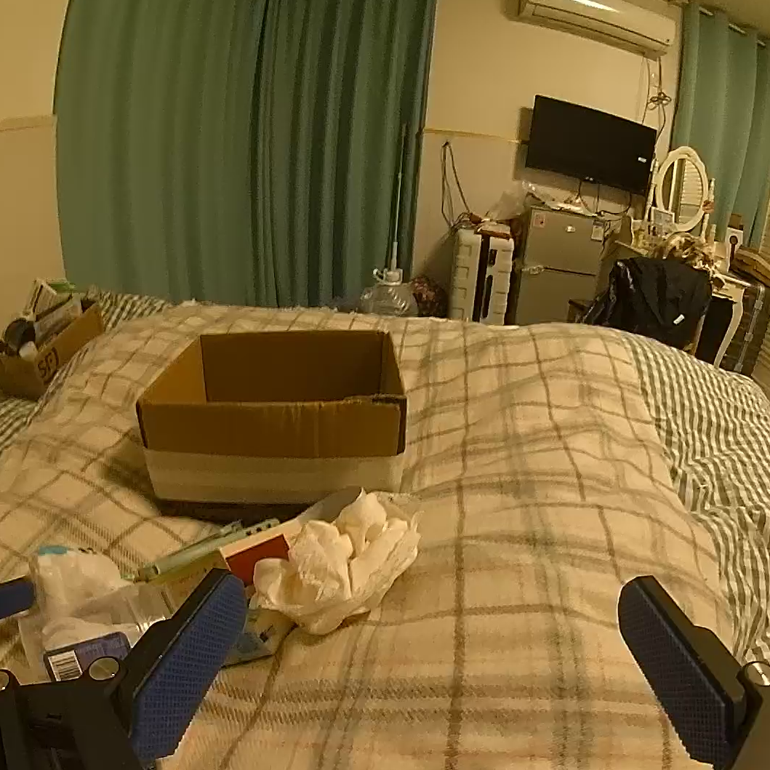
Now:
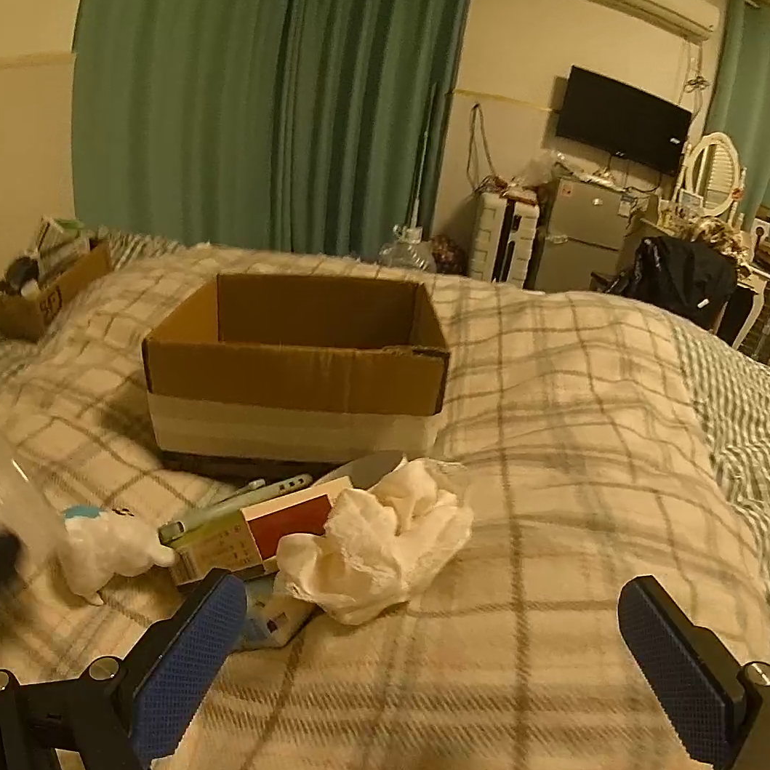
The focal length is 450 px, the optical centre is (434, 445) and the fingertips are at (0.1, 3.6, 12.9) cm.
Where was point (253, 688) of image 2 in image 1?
[241, 689]
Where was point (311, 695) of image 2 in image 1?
[287, 692]
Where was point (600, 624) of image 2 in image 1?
[530, 624]
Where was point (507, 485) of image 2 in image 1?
[462, 511]
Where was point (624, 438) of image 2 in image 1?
[576, 460]
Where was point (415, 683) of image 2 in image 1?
[370, 677]
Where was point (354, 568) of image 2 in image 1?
[308, 583]
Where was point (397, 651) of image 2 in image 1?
[356, 653]
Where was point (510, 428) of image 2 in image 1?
[473, 460]
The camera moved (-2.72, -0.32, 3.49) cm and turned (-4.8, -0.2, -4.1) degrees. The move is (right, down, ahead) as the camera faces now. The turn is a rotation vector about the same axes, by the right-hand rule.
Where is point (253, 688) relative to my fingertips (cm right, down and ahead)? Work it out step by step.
Match in image 1: (241, 689)
Lens distortion: too large to triangulate
Estimated depth: about 15.2 cm
Right of the camera: about -7.3 cm
Down from the camera: about 9.9 cm
Offset = (right, down, depth) - fingertips = (-7.3, 9.9, 15.2) - (0.1, 3.6, 12.9) = (-7.4, 6.3, 2.3) cm
Would the fingertips close on that exact spot? no
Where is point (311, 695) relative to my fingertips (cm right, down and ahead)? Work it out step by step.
Match in image 1: (287, 692)
Lens distortion: too large to triangulate
Estimated depth: about 14.9 cm
Right of the camera: about -4.7 cm
Down from the camera: about 9.6 cm
Offset = (right, down, depth) - fingertips = (-4.7, 9.6, 14.9) - (0.1, 3.6, 12.9) = (-4.8, 6.0, 2.0) cm
Would the fingertips close on that exact spot? no
